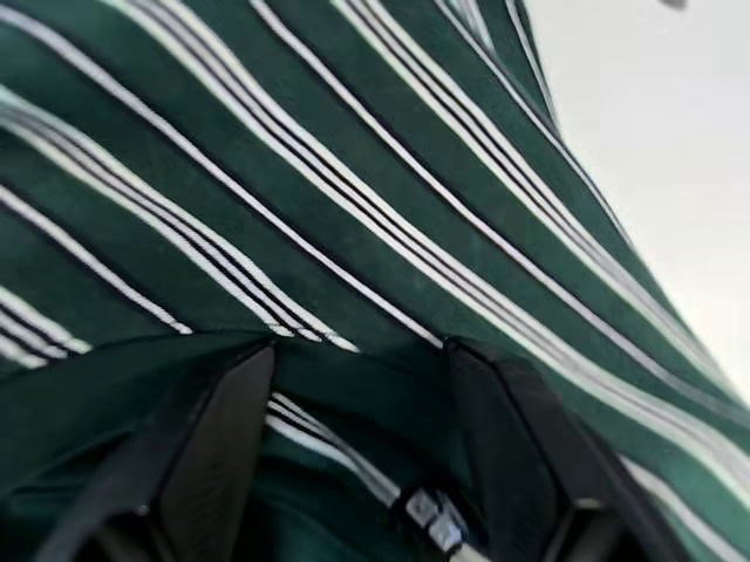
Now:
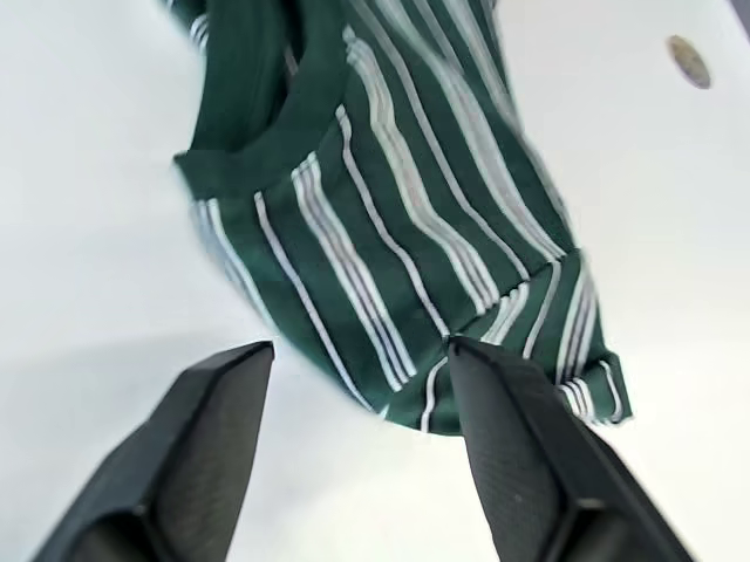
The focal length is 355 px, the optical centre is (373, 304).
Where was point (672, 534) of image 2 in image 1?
on the gripper
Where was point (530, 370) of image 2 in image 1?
on the gripper
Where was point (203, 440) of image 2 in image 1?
on the gripper
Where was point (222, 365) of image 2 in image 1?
on the gripper
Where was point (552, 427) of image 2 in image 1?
on the gripper
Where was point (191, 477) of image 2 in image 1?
on the gripper
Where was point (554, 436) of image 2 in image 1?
on the gripper
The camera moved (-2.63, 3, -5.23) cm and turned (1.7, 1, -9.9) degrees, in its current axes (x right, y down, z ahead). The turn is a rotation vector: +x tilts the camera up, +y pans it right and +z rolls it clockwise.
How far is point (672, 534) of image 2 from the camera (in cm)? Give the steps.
Match in image 1: it moves with the camera, so can't triangulate
Depth by eye ≈ 4.9 cm
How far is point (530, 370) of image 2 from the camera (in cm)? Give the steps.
Match in image 1: it moves with the camera, so can't triangulate
Depth by eye ≈ 7.4 cm
